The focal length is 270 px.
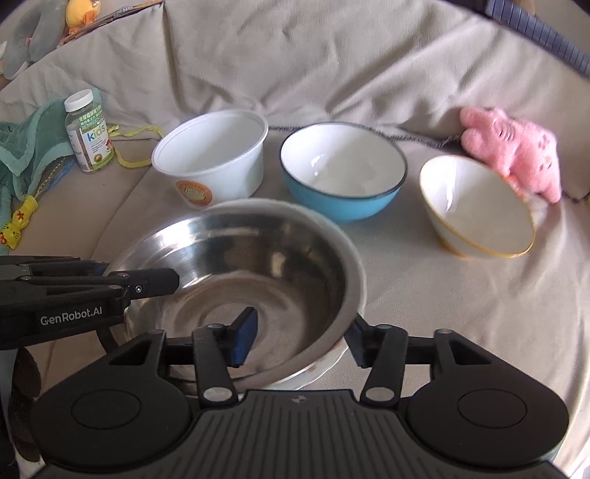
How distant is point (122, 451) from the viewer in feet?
0.107

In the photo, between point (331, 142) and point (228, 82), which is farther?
point (228, 82)

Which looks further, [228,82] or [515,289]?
[228,82]

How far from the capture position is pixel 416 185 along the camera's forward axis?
1.151 feet

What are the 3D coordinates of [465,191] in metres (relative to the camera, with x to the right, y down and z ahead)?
(0.213, -0.073, 0.299)

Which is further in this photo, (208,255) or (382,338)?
(208,255)

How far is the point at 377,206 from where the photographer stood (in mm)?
257

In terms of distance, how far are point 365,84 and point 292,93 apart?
0.426ft

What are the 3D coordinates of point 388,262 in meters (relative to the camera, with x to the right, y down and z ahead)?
(0.093, 0.015, 0.278)

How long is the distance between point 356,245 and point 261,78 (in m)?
0.349

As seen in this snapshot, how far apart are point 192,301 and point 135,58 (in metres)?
0.536

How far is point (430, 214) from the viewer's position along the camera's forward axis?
0.819 feet

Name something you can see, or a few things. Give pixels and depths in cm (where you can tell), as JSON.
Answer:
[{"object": "steel bowl", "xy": [258, 273], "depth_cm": 19.2}, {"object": "pink plush", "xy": [513, 147], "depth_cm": 33.9}, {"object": "white plastic bowl", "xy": [214, 162]}, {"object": "vitamin bottle", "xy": [89, 133], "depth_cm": 34.8}, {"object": "gold-rimmed white bowl", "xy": [476, 206], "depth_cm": 29.8}, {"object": "blue bowl", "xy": [343, 170], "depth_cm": 33.0}]

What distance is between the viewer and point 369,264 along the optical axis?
0.909 ft

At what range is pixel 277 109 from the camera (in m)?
0.455

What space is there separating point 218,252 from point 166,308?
0.180 feet

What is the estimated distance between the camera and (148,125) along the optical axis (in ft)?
1.663

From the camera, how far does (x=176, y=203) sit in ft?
1.105
